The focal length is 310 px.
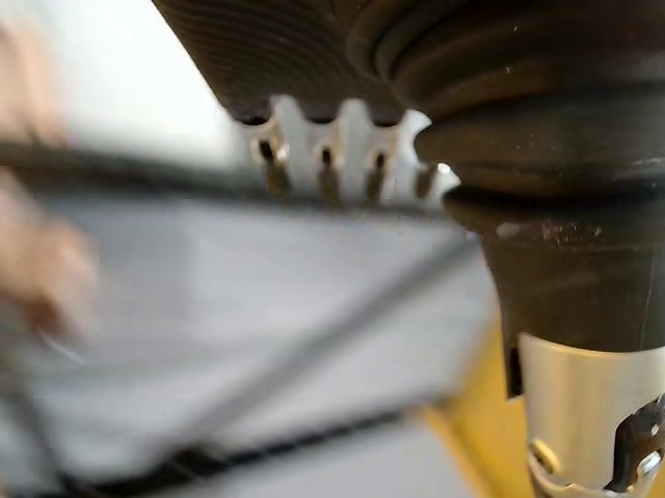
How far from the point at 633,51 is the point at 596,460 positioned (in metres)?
0.09

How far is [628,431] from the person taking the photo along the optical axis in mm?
75

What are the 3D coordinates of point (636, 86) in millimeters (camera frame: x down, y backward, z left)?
(-27, -49, -46)

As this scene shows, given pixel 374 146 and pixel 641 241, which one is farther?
pixel 374 146

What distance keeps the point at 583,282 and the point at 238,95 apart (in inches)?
4.19

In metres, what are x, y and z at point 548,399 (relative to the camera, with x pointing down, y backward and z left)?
(0.036, -0.080, -0.052)

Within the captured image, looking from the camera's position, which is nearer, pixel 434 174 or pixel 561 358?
pixel 561 358

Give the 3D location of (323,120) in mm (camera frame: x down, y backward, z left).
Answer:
(-57, -129, 8)

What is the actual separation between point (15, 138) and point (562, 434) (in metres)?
0.33

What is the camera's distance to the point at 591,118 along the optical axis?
4.9 centimetres

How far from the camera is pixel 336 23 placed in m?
0.07

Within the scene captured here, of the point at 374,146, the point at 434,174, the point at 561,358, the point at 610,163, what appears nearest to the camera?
the point at 610,163

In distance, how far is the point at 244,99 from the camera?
0.336 ft

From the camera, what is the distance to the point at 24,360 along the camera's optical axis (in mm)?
284

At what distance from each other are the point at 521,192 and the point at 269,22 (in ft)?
0.23

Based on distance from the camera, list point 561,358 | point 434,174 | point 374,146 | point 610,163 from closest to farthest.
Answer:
point 610,163, point 561,358, point 374,146, point 434,174

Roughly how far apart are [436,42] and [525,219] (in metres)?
0.04

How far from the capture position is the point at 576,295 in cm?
6.3

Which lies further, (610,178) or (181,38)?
(181,38)

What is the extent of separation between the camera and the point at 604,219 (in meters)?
0.05

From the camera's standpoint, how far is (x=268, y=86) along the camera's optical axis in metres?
0.10

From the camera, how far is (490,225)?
0.221 ft

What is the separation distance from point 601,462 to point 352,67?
0.12m
